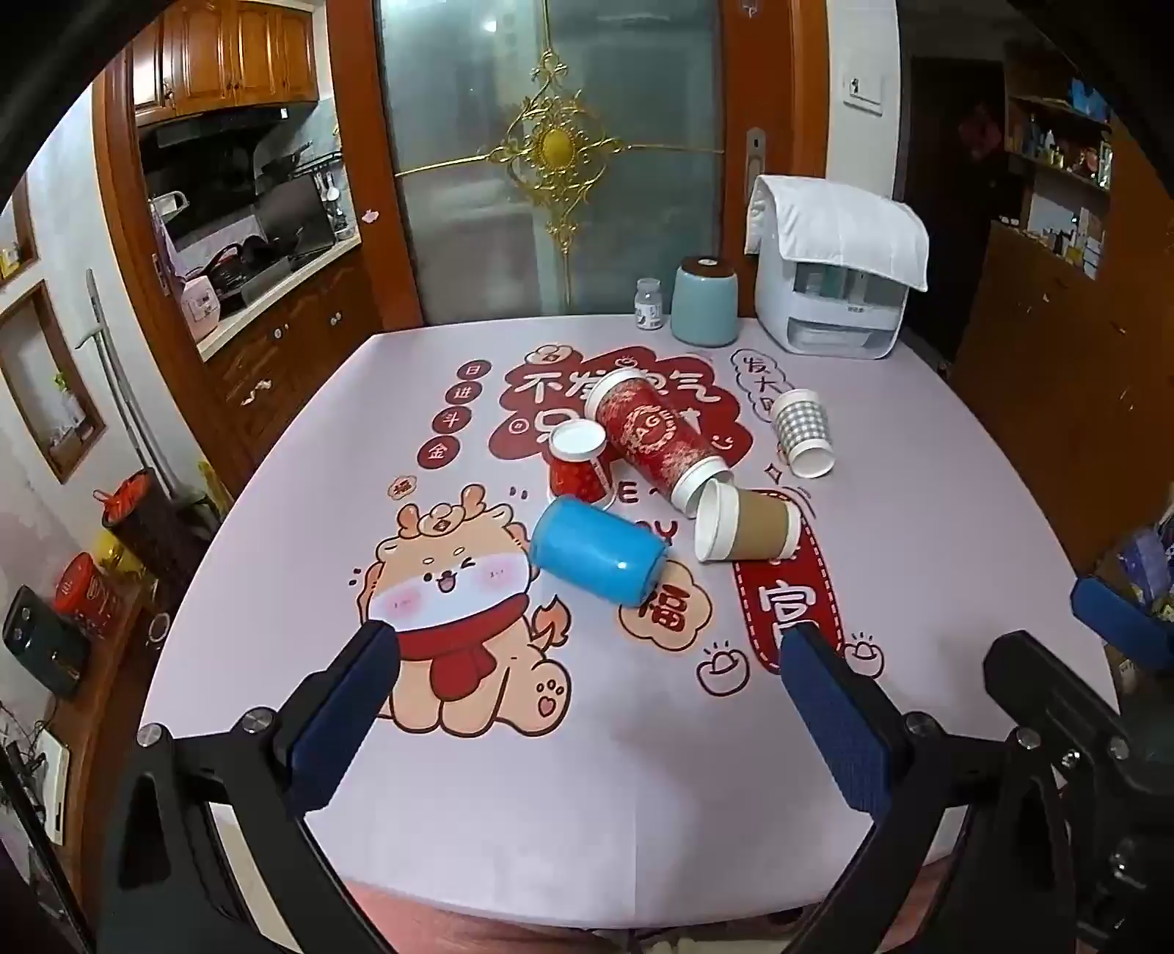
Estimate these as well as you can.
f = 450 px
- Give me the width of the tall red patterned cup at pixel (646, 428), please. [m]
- 0.070 m.
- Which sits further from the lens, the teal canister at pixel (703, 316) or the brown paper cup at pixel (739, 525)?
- The teal canister.
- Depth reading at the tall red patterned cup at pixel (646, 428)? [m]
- 0.445 m.
